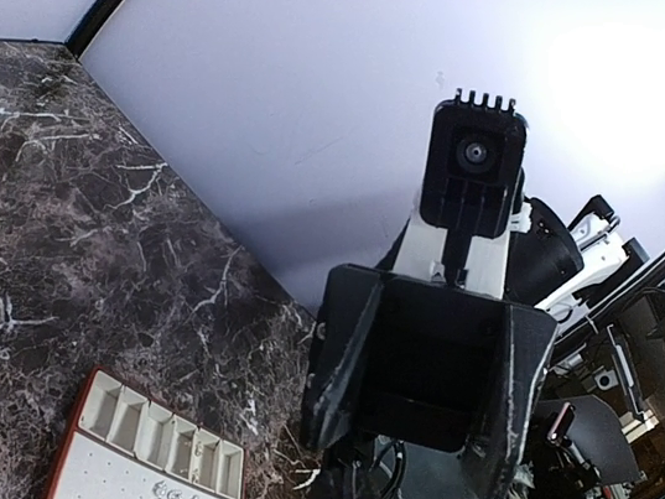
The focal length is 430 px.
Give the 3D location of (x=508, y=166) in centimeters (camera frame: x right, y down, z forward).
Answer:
(6.7, -3.2, 15.2)

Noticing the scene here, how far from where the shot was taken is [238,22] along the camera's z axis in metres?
0.60

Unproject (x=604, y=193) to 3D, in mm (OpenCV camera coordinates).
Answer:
(462, -98, 617)

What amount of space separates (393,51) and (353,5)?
9.5 cm

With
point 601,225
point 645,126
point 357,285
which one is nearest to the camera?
point 357,285

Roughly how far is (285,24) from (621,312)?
768 millimetres

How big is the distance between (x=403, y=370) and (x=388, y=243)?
1.732 feet

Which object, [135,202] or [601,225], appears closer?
[601,225]

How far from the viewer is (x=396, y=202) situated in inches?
26.29

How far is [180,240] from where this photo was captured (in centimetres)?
52.1

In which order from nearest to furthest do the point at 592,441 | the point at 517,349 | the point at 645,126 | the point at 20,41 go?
the point at 517,349 → the point at 20,41 → the point at 645,126 → the point at 592,441

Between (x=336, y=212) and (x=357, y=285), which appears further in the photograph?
(x=336, y=212)

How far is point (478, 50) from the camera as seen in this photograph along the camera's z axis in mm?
577

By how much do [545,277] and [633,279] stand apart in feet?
1.99

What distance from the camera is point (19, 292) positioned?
282mm

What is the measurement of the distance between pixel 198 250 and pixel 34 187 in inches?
9.19

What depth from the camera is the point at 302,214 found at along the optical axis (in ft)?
2.27

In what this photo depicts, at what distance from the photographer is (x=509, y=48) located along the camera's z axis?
569mm

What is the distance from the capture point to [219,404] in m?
0.40

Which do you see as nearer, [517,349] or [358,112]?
[517,349]

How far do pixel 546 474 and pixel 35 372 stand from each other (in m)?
3.70

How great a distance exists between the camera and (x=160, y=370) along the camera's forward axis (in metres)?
0.36

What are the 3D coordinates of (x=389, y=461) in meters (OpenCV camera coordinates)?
(0.081, 0.301, 0.552)
